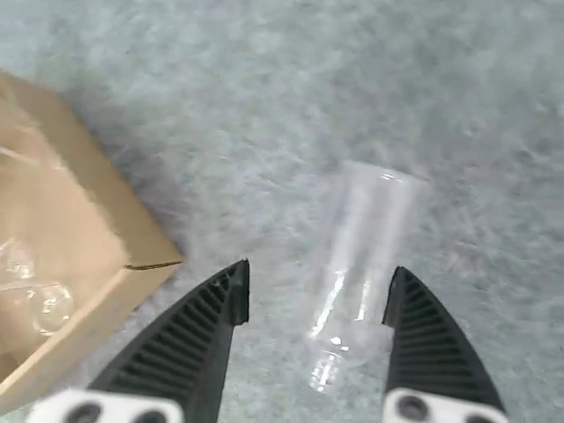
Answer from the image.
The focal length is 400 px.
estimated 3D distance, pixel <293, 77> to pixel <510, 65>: 0.13m.
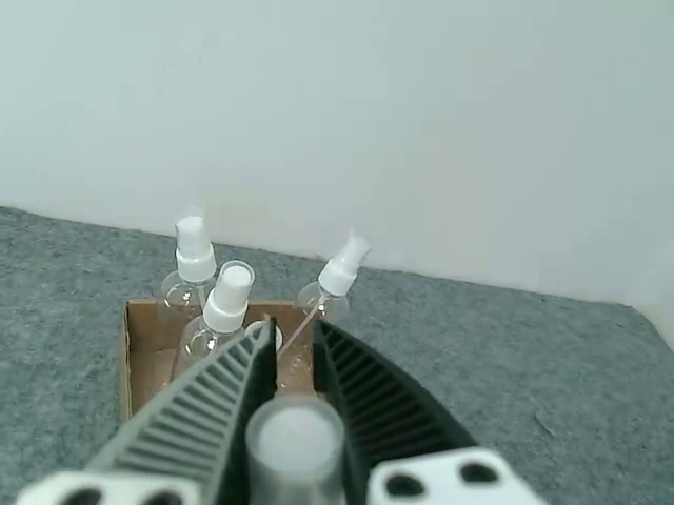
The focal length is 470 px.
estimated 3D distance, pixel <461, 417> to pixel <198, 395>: 0.43m.
